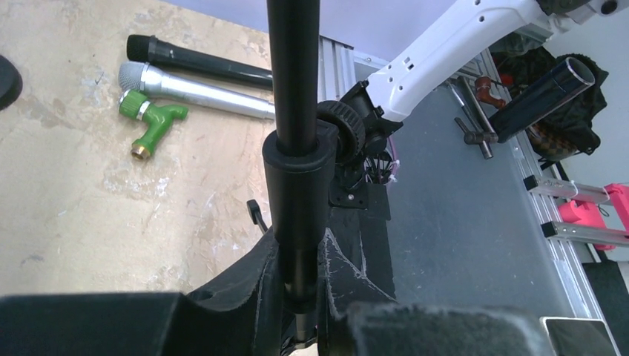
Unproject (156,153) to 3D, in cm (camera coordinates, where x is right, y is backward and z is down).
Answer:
(-22.8, -44.2, -3.7)

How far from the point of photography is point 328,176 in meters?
0.092

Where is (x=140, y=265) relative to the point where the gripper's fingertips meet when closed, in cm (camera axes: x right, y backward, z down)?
(-20.3, -22.5, 7.6)

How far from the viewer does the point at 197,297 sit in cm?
6.9

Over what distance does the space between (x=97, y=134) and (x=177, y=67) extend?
155 millimetres

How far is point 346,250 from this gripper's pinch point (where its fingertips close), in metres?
0.347

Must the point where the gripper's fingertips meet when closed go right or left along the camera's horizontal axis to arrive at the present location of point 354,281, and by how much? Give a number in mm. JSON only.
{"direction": "right", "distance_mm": 17}

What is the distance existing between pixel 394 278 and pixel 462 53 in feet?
1.066

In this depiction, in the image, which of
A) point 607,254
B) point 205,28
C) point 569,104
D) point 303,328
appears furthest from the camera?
point 569,104

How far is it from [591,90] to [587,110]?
0.223 feet

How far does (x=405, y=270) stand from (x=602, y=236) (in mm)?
560

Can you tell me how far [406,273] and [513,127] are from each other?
472 mm

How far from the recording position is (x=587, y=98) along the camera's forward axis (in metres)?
1.143

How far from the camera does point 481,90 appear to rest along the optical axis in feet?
2.674

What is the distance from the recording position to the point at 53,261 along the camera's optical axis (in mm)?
343

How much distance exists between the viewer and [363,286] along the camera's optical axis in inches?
3.17

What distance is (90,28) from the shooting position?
493 mm

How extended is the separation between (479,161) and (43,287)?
76.3 cm

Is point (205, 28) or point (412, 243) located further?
point (205, 28)

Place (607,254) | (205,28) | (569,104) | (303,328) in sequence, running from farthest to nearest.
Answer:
(569,104)
(607,254)
(205,28)
(303,328)

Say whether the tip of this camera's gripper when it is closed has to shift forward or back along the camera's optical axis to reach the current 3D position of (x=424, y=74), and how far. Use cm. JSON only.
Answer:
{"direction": "forward", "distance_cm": 22.6}

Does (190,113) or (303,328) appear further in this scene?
(190,113)

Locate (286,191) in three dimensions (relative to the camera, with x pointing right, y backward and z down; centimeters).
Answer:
(-0.9, -8.8, 0.3)

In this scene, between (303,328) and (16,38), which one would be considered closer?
(303,328)

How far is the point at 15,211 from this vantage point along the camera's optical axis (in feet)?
1.150

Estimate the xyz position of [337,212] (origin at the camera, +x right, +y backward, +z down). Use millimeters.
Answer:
(29, -504, 50)

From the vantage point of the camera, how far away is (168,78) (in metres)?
0.461
